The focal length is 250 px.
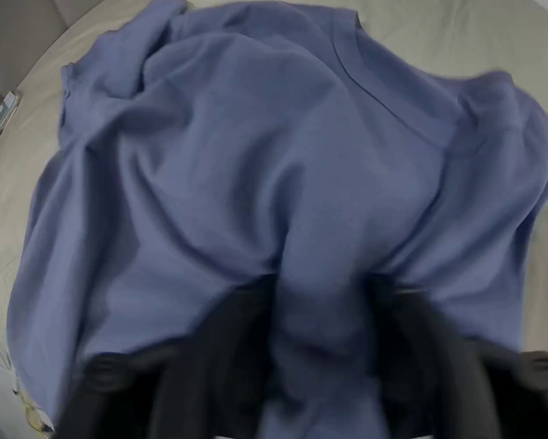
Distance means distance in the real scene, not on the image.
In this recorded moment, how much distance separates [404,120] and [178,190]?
16.7 centimetres

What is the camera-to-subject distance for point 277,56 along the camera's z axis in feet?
0.490

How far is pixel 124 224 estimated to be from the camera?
153mm

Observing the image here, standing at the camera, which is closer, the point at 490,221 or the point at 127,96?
the point at 490,221

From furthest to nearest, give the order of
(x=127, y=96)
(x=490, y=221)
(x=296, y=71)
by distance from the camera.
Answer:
(x=127, y=96) → (x=296, y=71) → (x=490, y=221)

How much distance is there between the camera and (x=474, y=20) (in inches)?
6.49

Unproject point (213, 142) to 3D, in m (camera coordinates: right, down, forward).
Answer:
(-0.041, -0.049, 0.155)

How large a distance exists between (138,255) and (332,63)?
7.79 inches

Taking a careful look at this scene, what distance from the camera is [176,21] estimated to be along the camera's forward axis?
0.618ft

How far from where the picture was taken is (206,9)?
0.603 feet

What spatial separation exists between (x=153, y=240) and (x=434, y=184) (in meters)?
0.185

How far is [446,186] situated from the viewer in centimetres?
13.7

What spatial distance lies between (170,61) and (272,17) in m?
0.099

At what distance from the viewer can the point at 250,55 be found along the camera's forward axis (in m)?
0.153

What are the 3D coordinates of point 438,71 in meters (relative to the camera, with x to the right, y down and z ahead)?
(0.129, -0.116, 0.141)

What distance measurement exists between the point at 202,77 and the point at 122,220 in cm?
11.8

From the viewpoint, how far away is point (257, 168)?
14.9 cm

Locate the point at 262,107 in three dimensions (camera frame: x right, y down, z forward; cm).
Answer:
(-1.0, -7.4, 15.4)

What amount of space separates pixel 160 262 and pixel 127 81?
0.165 meters

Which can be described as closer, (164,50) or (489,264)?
(489,264)

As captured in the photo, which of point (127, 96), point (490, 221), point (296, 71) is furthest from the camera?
point (127, 96)

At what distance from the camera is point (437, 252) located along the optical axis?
122mm

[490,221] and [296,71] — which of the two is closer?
[490,221]
